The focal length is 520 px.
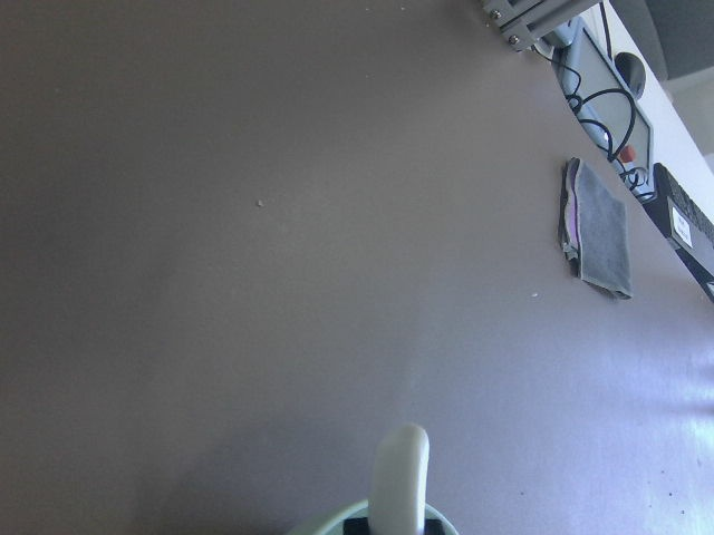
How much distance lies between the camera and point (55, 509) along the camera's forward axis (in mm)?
188

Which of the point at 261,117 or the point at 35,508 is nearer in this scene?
the point at 35,508

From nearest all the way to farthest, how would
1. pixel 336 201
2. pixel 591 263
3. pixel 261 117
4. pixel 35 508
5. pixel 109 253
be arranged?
pixel 35 508 < pixel 109 253 < pixel 261 117 < pixel 336 201 < pixel 591 263

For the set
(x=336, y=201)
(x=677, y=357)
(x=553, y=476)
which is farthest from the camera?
(x=677, y=357)

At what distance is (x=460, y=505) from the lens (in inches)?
13.27

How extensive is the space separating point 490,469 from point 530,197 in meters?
0.261

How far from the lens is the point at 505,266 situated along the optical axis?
17.38 inches

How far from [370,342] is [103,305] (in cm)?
15.4

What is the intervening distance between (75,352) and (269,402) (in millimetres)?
93

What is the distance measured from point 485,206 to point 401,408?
203mm

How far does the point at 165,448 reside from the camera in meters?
0.220

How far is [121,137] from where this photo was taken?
0.235m

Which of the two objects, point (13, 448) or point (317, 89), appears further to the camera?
point (317, 89)

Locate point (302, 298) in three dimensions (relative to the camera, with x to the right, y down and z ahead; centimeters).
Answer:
(-3.0, 1.5, 28.8)

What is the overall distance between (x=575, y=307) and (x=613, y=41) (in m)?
0.868

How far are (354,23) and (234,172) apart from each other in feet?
0.560

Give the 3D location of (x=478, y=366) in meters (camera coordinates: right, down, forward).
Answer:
(0.089, 0.071, 0.384)

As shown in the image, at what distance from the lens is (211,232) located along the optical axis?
257 millimetres

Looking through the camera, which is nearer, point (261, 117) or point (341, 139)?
point (261, 117)

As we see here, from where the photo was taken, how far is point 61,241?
0.684ft

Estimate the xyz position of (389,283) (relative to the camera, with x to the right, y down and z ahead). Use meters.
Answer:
(0.021, 0.009, 0.339)

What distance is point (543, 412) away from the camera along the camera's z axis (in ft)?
1.415

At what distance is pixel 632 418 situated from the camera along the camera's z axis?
0.546 metres
